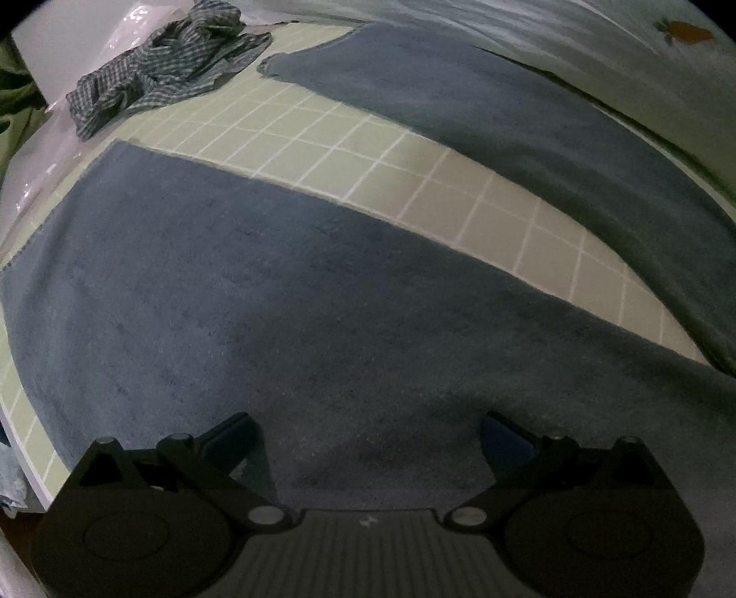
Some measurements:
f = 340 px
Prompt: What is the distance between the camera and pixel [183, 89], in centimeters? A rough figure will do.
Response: The camera is 31 centimeters from pixel [183, 89].

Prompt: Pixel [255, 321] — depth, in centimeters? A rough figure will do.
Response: 18 centimeters from the camera.

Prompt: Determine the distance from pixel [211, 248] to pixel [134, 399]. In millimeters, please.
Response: Approximately 105 millimeters.

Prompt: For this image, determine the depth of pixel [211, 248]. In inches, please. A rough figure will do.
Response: It's about 8 inches away.

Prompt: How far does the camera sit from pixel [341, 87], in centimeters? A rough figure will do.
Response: I'd estimate 28 centimeters.

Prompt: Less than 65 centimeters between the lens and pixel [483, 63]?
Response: yes

